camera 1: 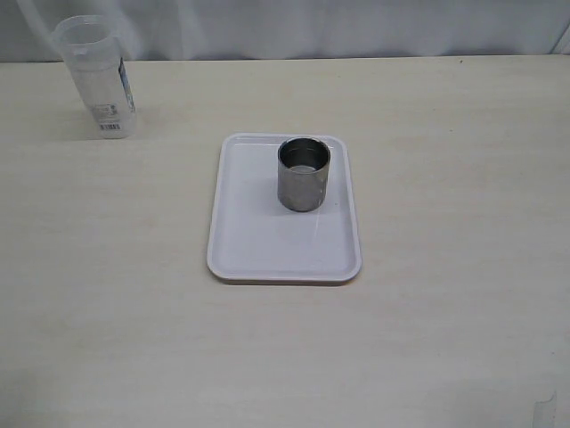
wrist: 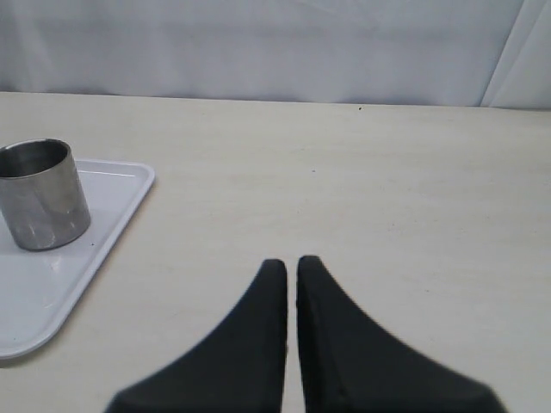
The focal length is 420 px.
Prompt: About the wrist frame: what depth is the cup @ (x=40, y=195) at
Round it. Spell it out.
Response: Fifteen inches.

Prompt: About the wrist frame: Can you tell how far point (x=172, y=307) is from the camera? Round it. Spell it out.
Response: Fourteen inches.

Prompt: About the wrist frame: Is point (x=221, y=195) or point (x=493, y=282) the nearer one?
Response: Point (x=493, y=282).

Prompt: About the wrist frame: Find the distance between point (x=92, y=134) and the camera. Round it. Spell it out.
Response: Twenty-three inches.

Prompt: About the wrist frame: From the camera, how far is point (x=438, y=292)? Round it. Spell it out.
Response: Fourteen inches.

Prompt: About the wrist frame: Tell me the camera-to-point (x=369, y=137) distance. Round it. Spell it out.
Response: Twenty-three inches.

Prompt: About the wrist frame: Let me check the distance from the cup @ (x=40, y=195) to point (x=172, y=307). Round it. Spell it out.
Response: Six inches.

